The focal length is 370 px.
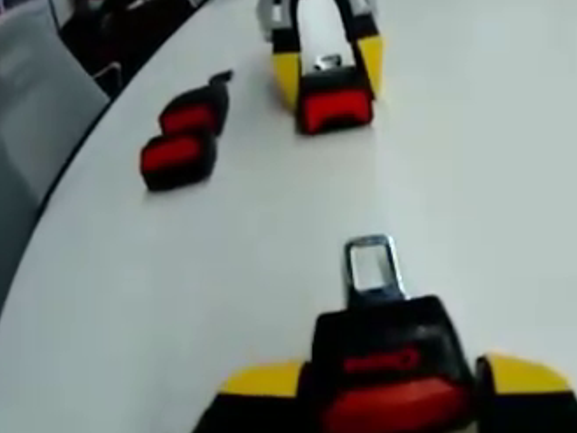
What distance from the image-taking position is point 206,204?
22.8 cm

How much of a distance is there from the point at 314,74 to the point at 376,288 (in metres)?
0.185

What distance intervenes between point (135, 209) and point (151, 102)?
0.683ft

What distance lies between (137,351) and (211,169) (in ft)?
0.427

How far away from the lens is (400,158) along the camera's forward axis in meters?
0.214

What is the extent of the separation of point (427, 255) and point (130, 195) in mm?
213

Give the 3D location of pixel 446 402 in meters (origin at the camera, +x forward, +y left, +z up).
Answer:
(0.089, -0.042, -0.055)

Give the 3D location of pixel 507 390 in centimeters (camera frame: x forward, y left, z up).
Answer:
(7.3, -5.2, -4.5)

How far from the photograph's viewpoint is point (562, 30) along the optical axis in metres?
0.340

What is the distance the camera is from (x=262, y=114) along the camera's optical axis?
30.1 centimetres

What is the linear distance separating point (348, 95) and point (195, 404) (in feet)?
0.646

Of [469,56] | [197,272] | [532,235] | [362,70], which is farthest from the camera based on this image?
[469,56]

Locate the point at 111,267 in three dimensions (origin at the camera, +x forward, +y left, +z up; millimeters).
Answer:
(210, 112, -31)

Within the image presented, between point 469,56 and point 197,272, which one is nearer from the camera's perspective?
point 197,272

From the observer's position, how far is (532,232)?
0.487 feet

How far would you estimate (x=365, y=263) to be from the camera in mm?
162

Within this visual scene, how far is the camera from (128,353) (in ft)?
0.529

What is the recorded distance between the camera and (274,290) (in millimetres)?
168

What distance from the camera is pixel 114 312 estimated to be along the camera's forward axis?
7.17 inches

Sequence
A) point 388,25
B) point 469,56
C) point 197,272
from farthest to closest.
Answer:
point 388,25 → point 469,56 → point 197,272

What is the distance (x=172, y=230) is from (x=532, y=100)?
0.899 ft

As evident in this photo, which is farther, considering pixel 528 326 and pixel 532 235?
pixel 532 235

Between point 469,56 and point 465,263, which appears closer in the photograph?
point 465,263
